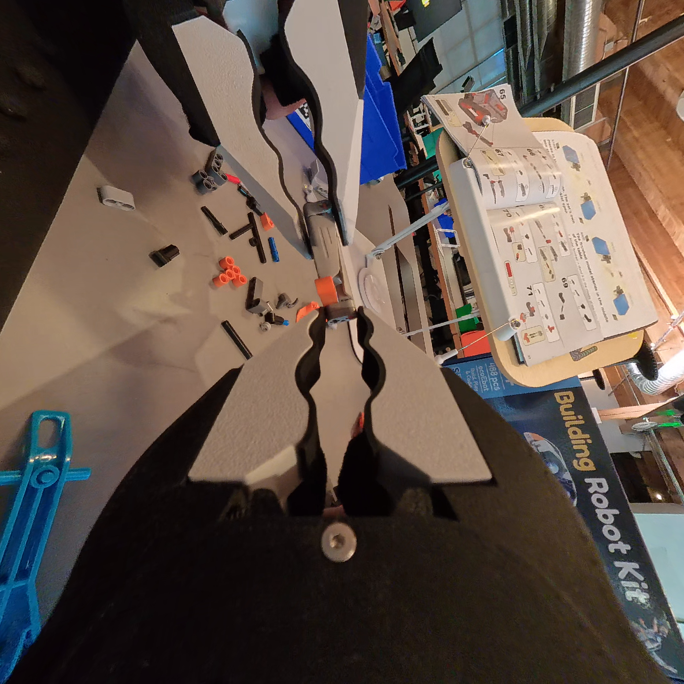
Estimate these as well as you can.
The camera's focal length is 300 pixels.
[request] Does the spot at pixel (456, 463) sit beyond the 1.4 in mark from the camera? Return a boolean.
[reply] true
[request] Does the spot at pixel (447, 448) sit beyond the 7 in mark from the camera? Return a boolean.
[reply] false
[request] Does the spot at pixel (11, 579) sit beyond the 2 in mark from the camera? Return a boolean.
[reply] true
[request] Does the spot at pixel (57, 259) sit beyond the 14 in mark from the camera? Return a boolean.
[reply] false
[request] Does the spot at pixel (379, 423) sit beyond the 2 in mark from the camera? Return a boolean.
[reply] true
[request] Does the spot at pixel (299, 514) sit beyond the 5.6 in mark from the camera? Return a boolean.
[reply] true
